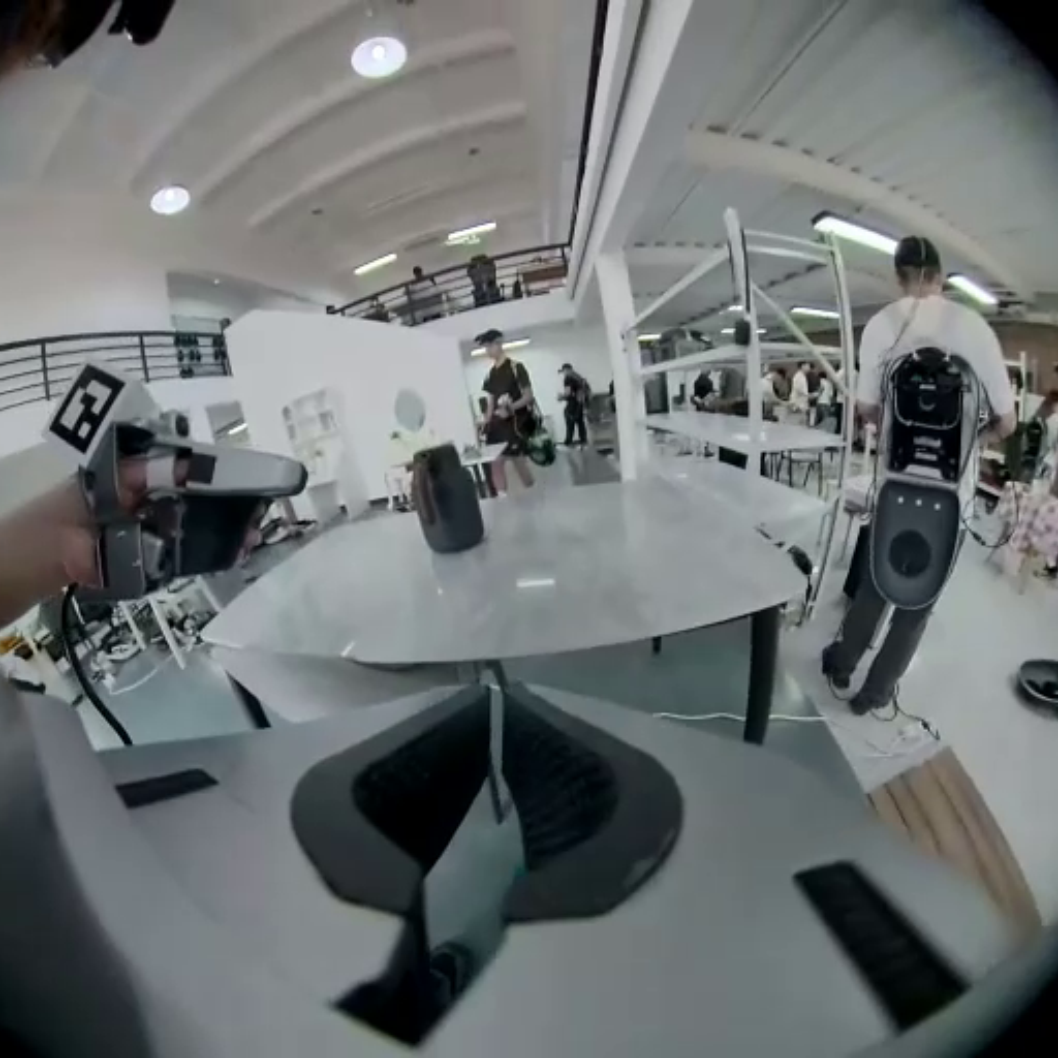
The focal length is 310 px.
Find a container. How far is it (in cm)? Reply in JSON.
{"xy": [447, 501], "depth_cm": 59.9}
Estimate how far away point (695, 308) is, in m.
1.78
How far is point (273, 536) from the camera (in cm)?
406.8
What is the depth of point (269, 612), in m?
0.56
